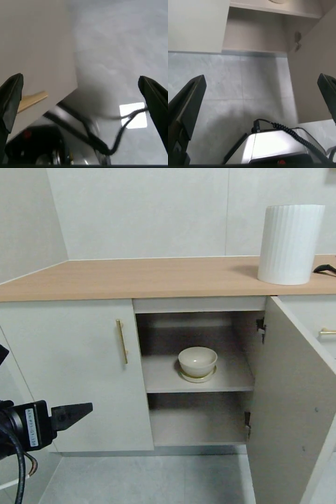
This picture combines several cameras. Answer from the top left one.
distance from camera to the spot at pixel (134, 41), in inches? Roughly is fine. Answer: 28
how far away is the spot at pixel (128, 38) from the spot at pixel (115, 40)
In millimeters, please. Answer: 59
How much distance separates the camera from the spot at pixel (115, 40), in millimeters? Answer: 711
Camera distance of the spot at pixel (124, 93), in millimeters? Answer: 721
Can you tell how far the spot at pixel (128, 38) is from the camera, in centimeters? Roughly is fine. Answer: 71
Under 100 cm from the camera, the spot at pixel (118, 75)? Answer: Yes.
